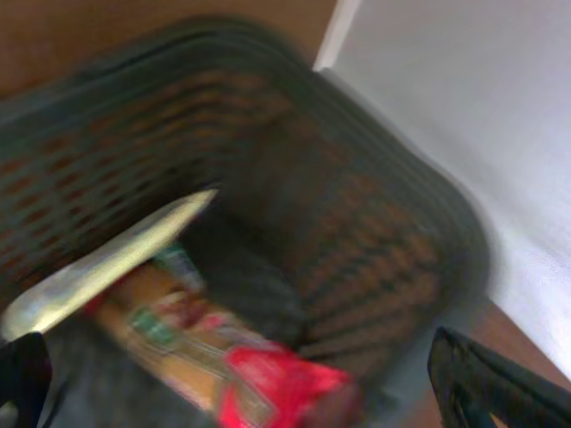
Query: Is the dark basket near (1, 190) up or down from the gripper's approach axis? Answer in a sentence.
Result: In the tool frame, pointing straight at the dark basket near (1, 190) requires the gripper to move down.
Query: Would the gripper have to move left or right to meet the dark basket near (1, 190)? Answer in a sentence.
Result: Horizontally, the dark basket is offset from the gripper to the left.
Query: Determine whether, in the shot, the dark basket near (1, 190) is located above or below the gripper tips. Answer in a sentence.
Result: The dark basket near (1, 190) appears above the gripper tips in the shot.
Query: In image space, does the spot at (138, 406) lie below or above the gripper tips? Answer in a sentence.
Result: In the picture, the spot at (138, 406) is below the gripper tips.
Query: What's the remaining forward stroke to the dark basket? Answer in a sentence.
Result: For the fingertips to be even with the dark basket, the arm must advance 196 mm.
